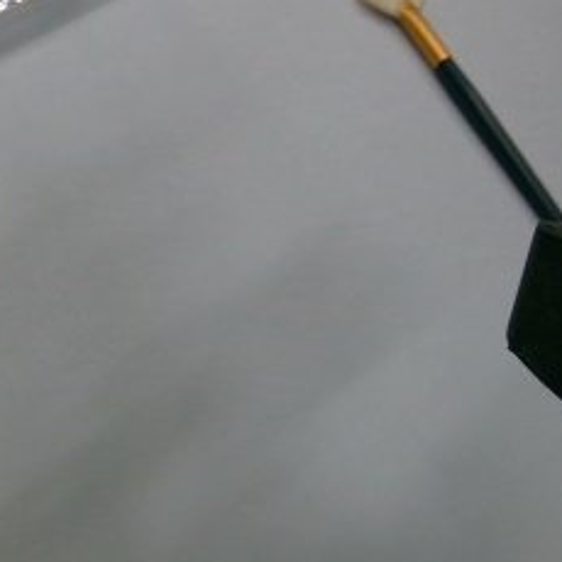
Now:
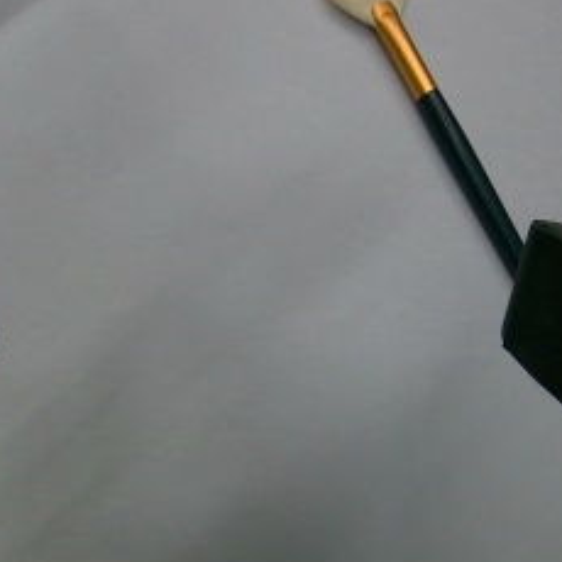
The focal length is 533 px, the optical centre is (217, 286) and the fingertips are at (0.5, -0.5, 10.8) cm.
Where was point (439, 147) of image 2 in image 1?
[458, 105]
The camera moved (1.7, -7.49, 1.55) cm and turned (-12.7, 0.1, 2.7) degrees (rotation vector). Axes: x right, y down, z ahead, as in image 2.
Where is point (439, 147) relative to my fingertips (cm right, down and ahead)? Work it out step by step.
Match in image 1: (458, 105)
Lens distortion: small
With the camera's turn undone = (458, 105) rotated by (12.7, -0.1, -2.7) degrees = (471, -53)
Disparity in y = -53 - 147 = -200 px
Pixels from centre = -53 - 286 = -339 px
Depth = (focal length × move down - pixels from centre × move ahead) / disparity = (533 × (-7.49) - (-339) × 1.55) / (-200) = (-3992.17 - (-525.45)) / (-200) = -3466.72 / (-200) = 17.3 cm
Right of the camera = (x - centre x) × depth / focal length = (439 - 217) × 17.3 / 533 = 7.2 cm
Down from the camera = (y - centre y) × depth / focal length = (147 - 286) × 17.3 / 533 = -4.5 cm
Offset = (right, down, depth) - fingertips = (7.2, -4.5, 17.3) - (0.5, -0.5, 10.8) = (6.7, -4.0, 6.5) cm
Would closing now pinch that exact spot? no
